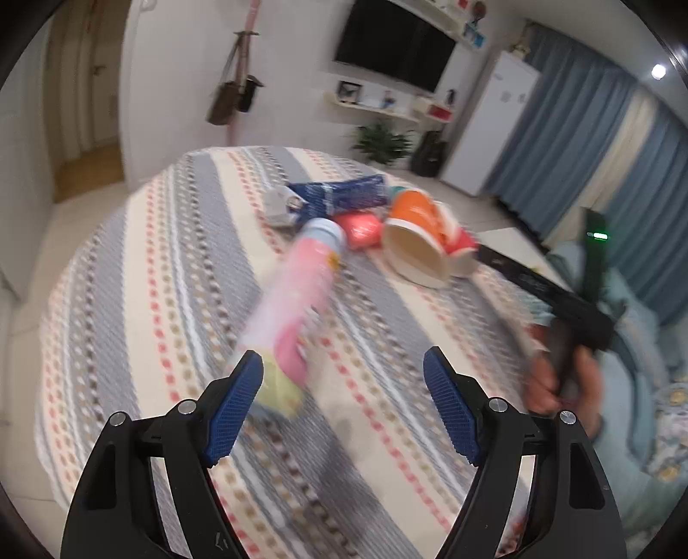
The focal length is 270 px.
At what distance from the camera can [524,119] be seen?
1.878 meters

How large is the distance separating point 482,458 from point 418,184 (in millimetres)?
2567

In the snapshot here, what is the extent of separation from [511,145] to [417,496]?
10.225 feet

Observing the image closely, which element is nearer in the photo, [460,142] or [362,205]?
[362,205]

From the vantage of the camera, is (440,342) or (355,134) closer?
(440,342)

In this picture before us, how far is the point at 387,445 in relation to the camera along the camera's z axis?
16.8cm

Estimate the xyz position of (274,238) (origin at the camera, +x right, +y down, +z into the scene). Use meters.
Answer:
(-0.071, -0.048, 0.261)

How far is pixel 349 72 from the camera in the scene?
1.406 m

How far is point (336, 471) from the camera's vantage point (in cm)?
14.6

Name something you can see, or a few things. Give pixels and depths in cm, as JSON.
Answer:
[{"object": "red packet", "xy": [361, 230], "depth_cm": 27.0}, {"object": "orange paper cup", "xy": [415, 241], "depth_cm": 24.4}, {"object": "pink bottle", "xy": [297, 297], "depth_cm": 17.0}, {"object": "dark blue carton", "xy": [340, 196], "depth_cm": 24.5}]

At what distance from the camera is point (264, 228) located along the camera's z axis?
266 millimetres

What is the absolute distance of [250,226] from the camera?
26.2 cm

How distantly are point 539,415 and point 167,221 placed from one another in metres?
0.436

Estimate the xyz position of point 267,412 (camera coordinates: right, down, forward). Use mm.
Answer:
(-48, 80, 148)

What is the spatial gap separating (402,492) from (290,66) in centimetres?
188.2

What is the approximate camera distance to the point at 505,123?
1.852 m

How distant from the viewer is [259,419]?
15.3 centimetres
